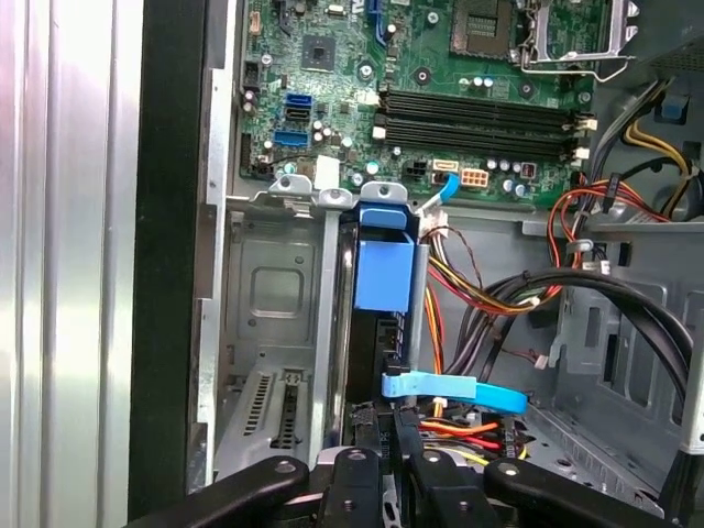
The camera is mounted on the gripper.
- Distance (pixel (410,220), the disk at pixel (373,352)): 5.5 centimetres
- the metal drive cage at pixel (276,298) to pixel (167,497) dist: 18.3 centimetres
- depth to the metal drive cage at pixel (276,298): 32.4 centimetres
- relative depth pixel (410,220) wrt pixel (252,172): -13.0 centimetres
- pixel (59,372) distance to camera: 31.9 centimetres
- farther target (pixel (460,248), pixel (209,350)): pixel (460,248)
